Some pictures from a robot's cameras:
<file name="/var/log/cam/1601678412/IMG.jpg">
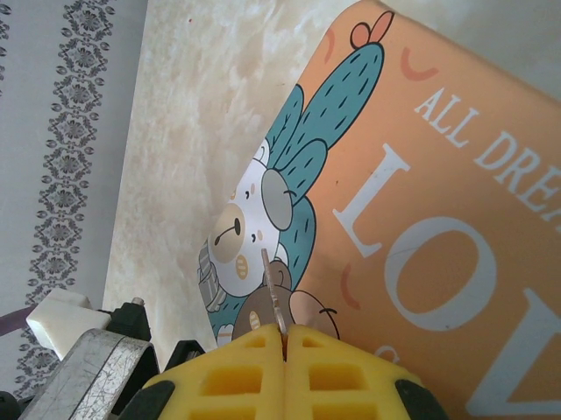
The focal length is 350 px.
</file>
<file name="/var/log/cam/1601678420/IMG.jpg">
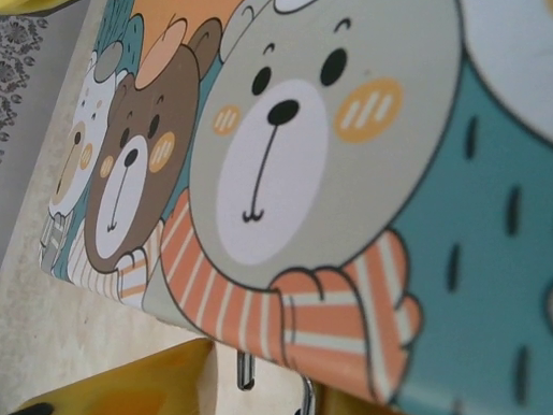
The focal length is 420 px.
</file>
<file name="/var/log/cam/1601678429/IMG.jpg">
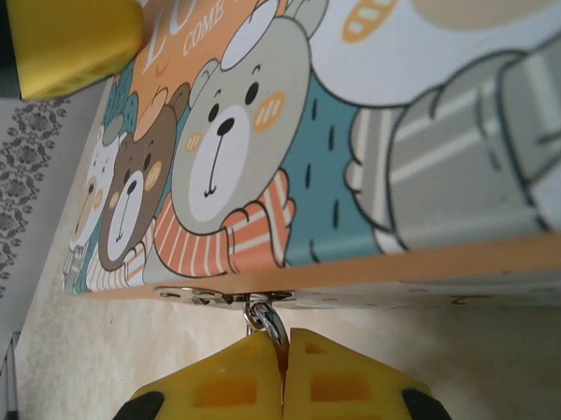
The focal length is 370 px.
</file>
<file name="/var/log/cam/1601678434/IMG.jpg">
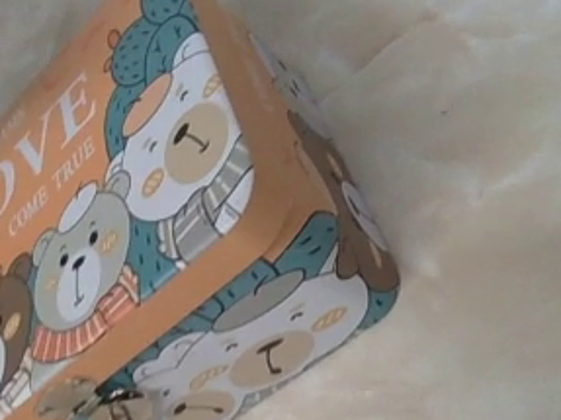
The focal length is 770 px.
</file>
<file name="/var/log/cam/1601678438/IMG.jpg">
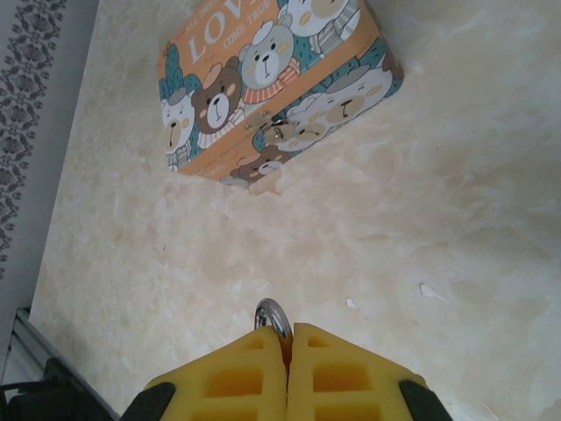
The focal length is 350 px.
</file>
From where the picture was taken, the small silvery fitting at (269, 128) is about 0.24 meters away.
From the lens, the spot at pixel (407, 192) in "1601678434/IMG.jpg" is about 0.25 meters away.
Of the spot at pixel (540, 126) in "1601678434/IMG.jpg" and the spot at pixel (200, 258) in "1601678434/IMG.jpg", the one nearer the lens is the spot at pixel (200, 258) in "1601678434/IMG.jpg".
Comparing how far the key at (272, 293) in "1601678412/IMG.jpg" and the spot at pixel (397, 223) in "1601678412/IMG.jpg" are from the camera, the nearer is the spot at pixel (397, 223) in "1601678412/IMG.jpg".
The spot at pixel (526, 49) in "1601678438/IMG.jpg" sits 0.19 meters from the camera.
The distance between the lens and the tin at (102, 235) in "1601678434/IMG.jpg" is 0.22 meters.
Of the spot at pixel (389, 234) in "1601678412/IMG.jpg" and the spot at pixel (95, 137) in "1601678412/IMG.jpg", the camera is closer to the spot at pixel (389, 234) in "1601678412/IMG.jpg".
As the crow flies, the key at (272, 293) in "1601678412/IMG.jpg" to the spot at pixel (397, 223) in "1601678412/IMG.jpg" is 0.05 meters.
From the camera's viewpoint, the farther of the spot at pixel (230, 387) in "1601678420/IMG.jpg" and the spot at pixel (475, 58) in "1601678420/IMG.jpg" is the spot at pixel (230, 387) in "1601678420/IMG.jpg".
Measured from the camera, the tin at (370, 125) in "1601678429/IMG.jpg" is 0.04 meters away.
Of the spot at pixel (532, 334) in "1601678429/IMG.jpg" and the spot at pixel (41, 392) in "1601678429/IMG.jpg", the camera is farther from the spot at pixel (41, 392) in "1601678429/IMG.jpg".
